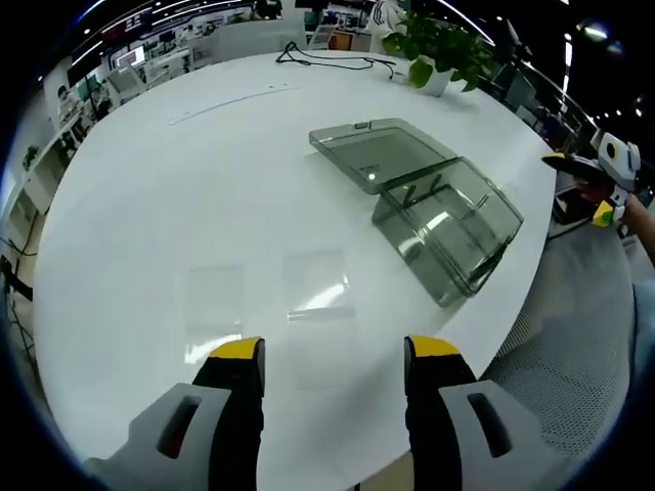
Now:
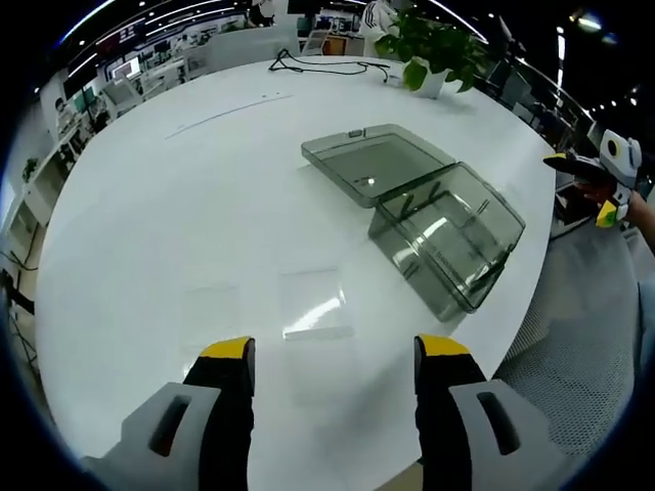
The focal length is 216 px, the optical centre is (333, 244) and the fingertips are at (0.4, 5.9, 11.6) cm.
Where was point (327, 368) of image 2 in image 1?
[329, 350]
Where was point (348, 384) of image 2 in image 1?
[349, 367]
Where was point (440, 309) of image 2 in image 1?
[440, 295]
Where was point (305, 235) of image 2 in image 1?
[310, 219]
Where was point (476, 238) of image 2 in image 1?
[475, 231]
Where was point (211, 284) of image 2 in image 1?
[215, 267]
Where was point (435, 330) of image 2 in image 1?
[434, 317]
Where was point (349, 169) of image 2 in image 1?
[355, 158]
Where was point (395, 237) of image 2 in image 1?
[400, 224]
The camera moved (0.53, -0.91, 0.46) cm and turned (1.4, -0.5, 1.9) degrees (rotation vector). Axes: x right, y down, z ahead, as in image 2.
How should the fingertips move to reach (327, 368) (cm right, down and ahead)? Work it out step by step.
Match in image 1: (329, 350)
Lens distortion: too large to triangulate
Estimated depth: about 13.7 cm
Right of the camera: about -0.4 cm
Down from the camera: about 8.9 cm
Offset = (right, down, depth) - fingertips = (-0.4, 8.9, 13.7) - (0.4, 5.9, 11.6) = (-0.8, 3.0, 2.1) cm
Between the fingers? no
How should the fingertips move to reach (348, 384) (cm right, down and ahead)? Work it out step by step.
Match in image 1: (349, 367)
Lens distortion: too large to triangulate
Estimated depth: about 13.1 cm
Right of the camera: about 1.1 cm
Down from the camera: about 10.0 cm
Offset = (right, down, depth) - fingertips = (1.1, 10.0, 13.1) - (0.4, 5.9, 11.6) = (0.7, 4.1, 1.5) cm
Between the fingers? no
